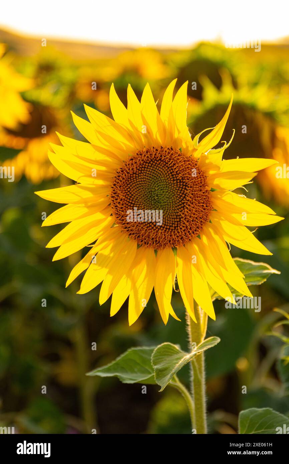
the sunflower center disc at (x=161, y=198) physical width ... 3.3 inches
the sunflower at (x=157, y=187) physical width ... 7.9 inches
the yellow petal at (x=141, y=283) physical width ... 0.7 inches
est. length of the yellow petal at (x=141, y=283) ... 2.6 inches
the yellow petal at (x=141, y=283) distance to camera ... 24.1 inches
